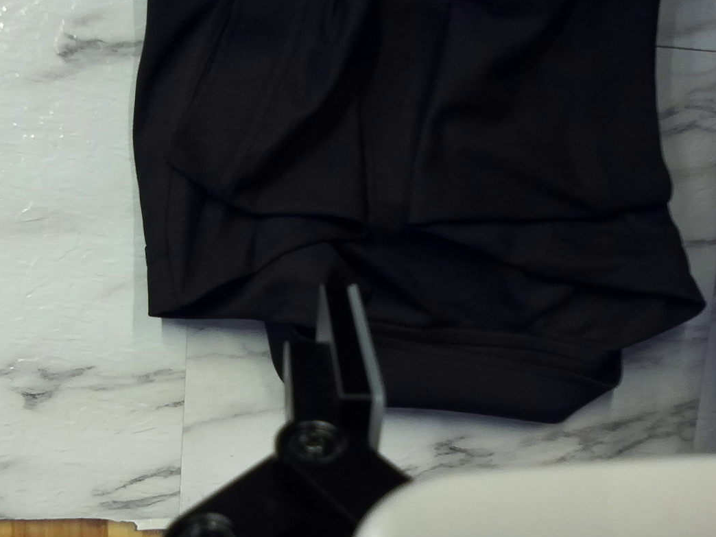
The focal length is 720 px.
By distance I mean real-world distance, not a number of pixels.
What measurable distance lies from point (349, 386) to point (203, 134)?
0.860 feet

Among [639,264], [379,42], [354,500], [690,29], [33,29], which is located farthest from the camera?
[690,29]

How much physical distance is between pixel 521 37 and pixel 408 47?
0.182 feet

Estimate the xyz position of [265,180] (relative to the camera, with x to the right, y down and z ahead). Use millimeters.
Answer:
(-47, -45, 366)

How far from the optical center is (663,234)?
0.414 m

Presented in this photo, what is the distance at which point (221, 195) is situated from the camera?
35.0 centimetres

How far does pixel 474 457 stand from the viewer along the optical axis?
427 millimetres

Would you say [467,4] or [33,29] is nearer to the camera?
[33,29]

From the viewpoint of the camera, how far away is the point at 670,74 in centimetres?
43.8

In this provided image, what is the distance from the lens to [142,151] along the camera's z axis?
1.145 ft

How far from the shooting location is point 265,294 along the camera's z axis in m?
0.347

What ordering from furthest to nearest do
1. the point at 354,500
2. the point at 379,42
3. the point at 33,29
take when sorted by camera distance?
the point at 379,42 → the point at 33,29 → the point at 354,500

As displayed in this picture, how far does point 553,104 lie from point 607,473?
0.346 meters

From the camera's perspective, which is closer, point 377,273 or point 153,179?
point 153,179

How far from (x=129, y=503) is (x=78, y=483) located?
30 millimetres

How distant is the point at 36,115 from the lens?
342 mm

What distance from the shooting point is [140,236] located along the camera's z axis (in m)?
0.362

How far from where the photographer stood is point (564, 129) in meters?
0.404

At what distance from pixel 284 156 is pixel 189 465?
0.566 feet

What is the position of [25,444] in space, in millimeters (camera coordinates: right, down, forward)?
(-173, 92, 354)

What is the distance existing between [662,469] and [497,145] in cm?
31.9

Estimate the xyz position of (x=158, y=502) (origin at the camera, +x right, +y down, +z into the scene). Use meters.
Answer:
(-0.108, 0.127, 0.377)
